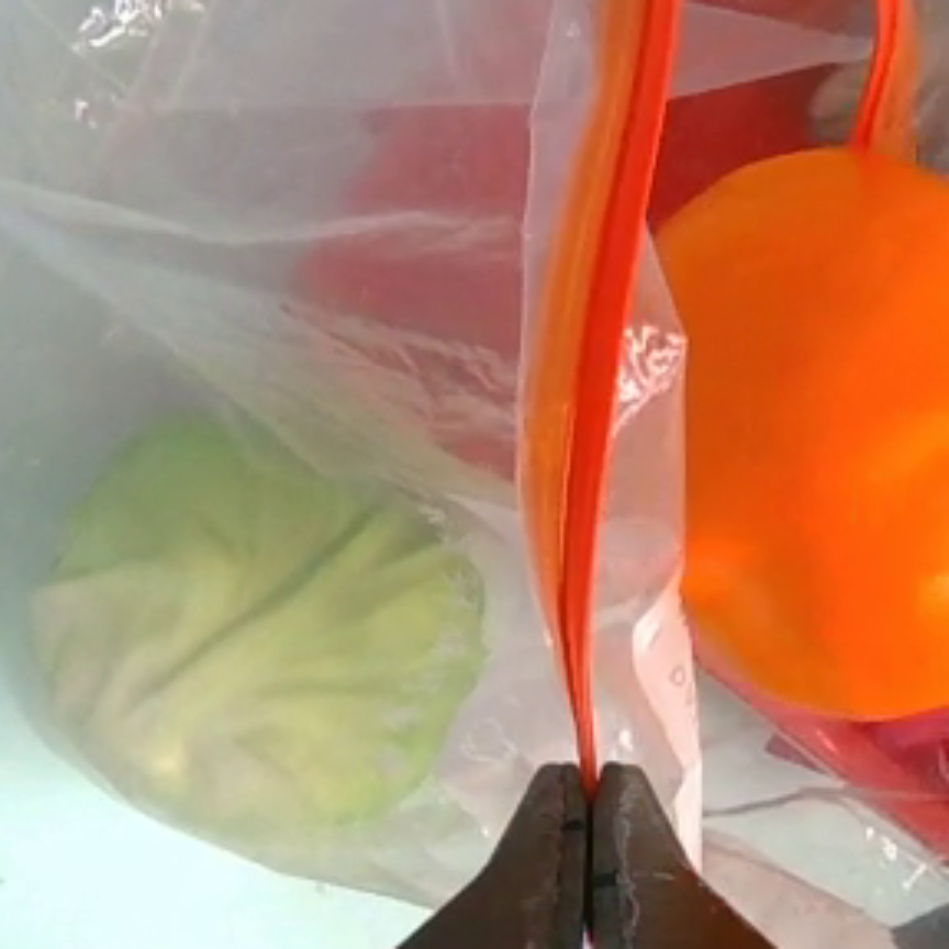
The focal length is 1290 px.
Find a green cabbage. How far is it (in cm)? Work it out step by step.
Pixel: (258, 627)
Opposite edges: (62, 550), (444, 736)
Span in pixels = √((444 − 62)² + (736 − 550)²) = 425 px
Real span ≈ 10.4 cm
Depth = focal length × real span / span in pixels = 1290 × 10.4 / 425 = 31.6 cm
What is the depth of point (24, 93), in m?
0.29
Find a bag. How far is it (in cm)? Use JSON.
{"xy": [222, 219], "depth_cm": 31.4}
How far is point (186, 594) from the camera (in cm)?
30.4
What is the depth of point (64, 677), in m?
0.31
